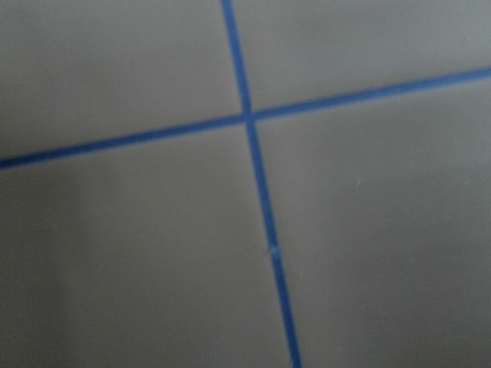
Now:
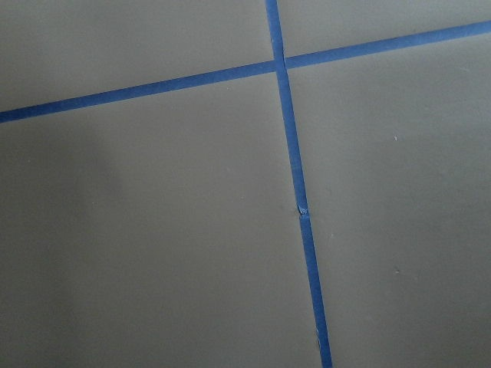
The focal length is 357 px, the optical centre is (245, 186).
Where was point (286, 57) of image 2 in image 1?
[253, 111]
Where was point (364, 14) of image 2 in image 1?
[324, 70]
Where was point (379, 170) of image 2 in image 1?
[343, 212]
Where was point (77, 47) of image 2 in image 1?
[63, 105]
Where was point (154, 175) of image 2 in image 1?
[136, 219]
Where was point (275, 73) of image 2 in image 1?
[243, 125]
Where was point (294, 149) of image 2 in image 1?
[264, 194]
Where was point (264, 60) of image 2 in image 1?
[233, 113]
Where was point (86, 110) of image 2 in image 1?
[73, 162]
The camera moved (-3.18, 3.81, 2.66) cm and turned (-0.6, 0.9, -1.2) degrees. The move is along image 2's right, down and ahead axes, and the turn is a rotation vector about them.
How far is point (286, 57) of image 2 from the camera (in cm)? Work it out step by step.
Same point in image 1: (253, 111)
Lens distortion: small
Corrected for the turn = (253, 111) rotated by (0.6, -0.9, 1.2) degrees = (249, 107)
Parallax in y = 107 - 57 = 50 px
Pixels from centre = 107 - 186 = -79 px
Depth = (focal length * move down - pixels from centre * move ahead) / parallax = (357 * 3.81 - (-79) * 2.66) / 50 = (1360.17 - (-210.14)) / 50 = 1570.31 / 50 = 31.4 cm
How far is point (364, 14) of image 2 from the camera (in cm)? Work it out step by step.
Same point in image 1: (324, 70)
Lens distortion: small
Corrected for the turn = (324, 70) rotated by (0.6, -0.9, 1.2) degrees = (321, 68)
Parallax in y = 68 - 14 = 54 px
Pixels from centre = 68 - 186 = -118 px
Depth = (focal length * move down - pixels from centre * move ahead) / parallax = (357 * 3.81 - (-118) * 2.66) / 54 = (1360.17 - (-313.88)) / 54 = 1674.05 / 54 = 31.0 cm
